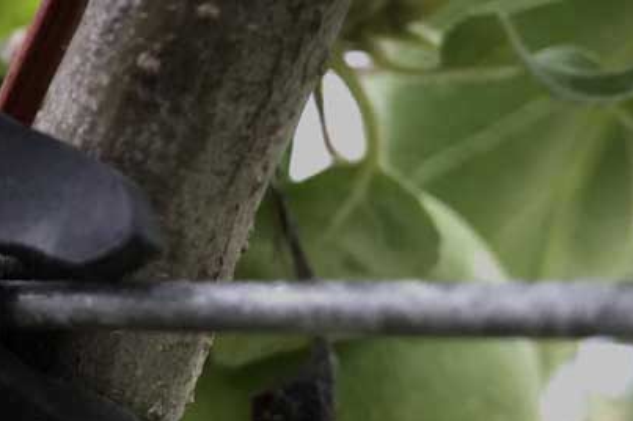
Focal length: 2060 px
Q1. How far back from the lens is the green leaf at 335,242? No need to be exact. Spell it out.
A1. Twenty-eight centimetres.

